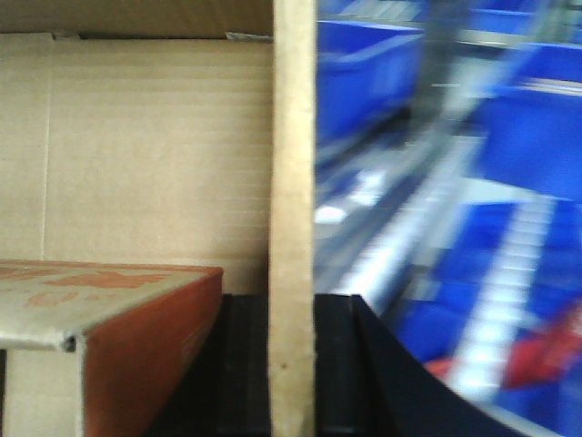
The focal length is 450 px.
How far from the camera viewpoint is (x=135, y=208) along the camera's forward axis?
268 mm

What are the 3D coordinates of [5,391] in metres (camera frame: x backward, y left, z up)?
(-0.234, 0.148, -0.098)

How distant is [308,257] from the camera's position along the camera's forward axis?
89mm

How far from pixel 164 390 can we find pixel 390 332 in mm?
107

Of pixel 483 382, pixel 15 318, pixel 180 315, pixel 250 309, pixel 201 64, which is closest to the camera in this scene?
pixel 250 309

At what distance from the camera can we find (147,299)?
0.157 m

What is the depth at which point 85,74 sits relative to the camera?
276 millimetres

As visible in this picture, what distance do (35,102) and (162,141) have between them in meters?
0.087

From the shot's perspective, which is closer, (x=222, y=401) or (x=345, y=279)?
(x=222, y=401)

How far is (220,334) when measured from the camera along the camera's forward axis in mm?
94

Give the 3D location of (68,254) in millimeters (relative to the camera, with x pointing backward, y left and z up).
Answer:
(-271, 132, -30)

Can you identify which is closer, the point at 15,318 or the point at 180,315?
the point at 15,318

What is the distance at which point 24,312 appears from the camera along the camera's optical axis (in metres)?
0.144

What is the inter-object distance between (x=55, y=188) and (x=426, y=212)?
20.66 inches

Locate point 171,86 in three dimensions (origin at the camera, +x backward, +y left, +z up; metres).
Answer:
(-0.273, 0.072, 0.071)

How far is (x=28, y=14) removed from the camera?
0.246 m

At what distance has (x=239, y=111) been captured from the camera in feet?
0.894

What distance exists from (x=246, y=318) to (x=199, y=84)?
205 millimetres

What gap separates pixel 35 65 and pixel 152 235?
130mm

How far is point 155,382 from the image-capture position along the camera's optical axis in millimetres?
163

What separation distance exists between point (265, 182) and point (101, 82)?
0.385 ft

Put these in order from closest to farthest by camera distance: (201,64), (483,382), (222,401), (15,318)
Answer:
(222,401)
(15,318)
(201,64)
(483,382)

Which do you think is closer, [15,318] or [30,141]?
[15,318]
